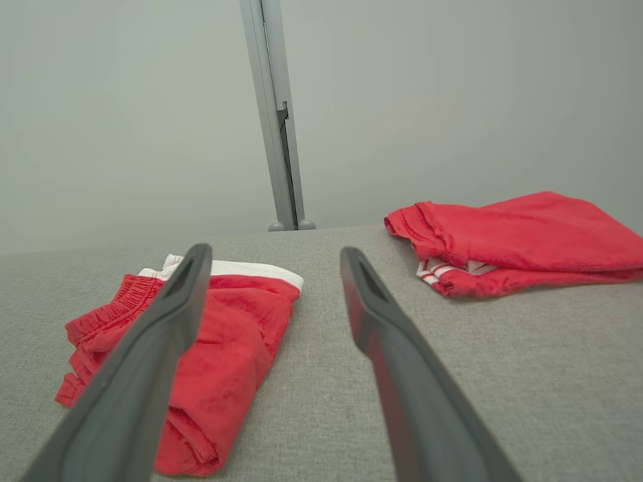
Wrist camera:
Prompt: Estimate the distance from the camera to the garment seen at (234, 341).
Response: approx. 21.2 centimetres

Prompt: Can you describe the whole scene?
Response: Two red fabric items with some white trim lie on a flat grey surface, one on the left and one on the right. The two dark fingers of a gripper reach in from the bottom, with nothing held between them. A pale wall or panel with a metal post in front of it fills the background.

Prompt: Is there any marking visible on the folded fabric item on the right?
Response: Yes, white stripes show at its lower left edge.

Prompt: I'm checking: the point at (590, 325) further than 10 centimetres from the camera?
Response: yes

Prompt: Estimate depth: the point at (67, 387).
Response: approx. 21.1 centimetres

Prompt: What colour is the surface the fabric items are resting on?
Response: The surface is grey.

Prompt: Can you tell how far the point at (235, 188) is from the camera?
Response: approx. 71.7 centimetres

